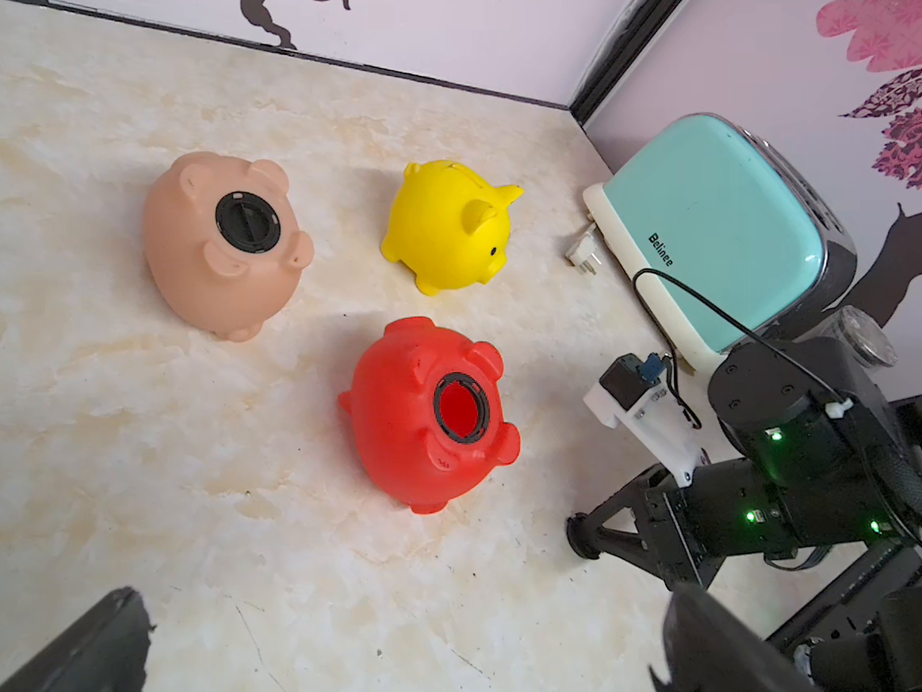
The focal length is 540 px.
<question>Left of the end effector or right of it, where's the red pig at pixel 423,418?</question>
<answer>right</answer>
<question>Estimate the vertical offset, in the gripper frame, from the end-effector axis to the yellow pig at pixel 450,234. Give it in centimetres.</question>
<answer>6.8 centimetres down</answer>
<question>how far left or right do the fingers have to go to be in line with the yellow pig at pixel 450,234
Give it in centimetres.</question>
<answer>4.5 centimetres to the right</answer>
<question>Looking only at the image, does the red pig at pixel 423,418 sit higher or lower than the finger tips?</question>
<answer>higher</answer>
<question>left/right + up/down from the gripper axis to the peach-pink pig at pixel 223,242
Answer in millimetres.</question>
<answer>110 millimetres to the left, 28 millimetres down</answer>
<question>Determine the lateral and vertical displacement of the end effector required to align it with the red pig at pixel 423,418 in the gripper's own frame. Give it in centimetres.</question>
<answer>1.5 centimetres to the right, 11.5 centimetres down</answer>
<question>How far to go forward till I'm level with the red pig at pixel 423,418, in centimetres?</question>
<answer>20.5 centimetres</answer>
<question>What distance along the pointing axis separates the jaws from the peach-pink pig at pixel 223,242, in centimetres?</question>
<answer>25.8 centimetres</answer>
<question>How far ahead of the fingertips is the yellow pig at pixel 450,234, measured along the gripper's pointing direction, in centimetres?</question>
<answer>38.7 centimetres</answer>
